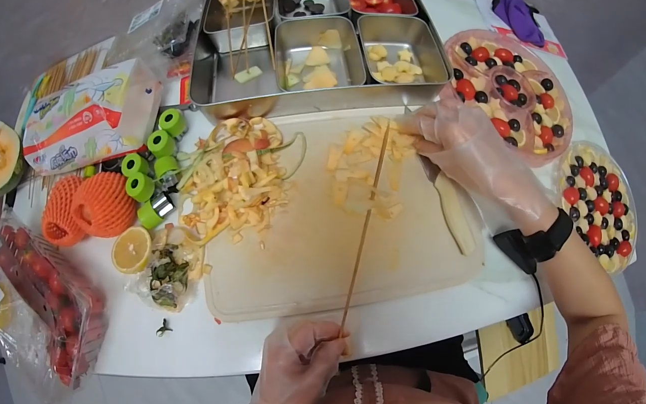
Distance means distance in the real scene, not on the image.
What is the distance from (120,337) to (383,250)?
34.6 cm

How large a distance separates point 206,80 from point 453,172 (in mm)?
362

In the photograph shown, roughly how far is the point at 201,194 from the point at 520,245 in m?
0.373

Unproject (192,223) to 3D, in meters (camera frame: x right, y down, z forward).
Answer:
(-0.154, 0.023, 0.342)

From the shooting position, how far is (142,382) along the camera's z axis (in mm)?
809

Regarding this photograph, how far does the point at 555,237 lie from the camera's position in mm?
248

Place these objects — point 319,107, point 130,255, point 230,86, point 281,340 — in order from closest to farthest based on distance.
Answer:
1. point 281,340
2. point 130,255
3. point 319,107
4. point 230,86

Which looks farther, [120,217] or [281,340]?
[120,217]

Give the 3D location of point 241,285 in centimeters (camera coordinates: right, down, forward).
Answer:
(-9.2, 9.2, 32.8)

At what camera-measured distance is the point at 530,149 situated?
0.366 metres

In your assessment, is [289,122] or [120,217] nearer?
[120,217]

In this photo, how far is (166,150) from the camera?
0.350 meters

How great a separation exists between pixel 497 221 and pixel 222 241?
31.3cm

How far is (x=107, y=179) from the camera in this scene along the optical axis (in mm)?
309

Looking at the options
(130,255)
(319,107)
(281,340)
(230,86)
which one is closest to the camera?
(281,340)

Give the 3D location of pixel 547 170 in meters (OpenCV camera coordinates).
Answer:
(0.338, -0.054, 0.378)

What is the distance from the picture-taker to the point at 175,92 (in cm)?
40.7

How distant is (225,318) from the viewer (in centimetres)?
32.0

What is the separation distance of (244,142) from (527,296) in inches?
16.17

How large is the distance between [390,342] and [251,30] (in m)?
0.442

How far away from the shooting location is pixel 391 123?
1.243 ft

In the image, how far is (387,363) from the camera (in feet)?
1.337

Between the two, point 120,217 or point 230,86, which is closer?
point 120,217
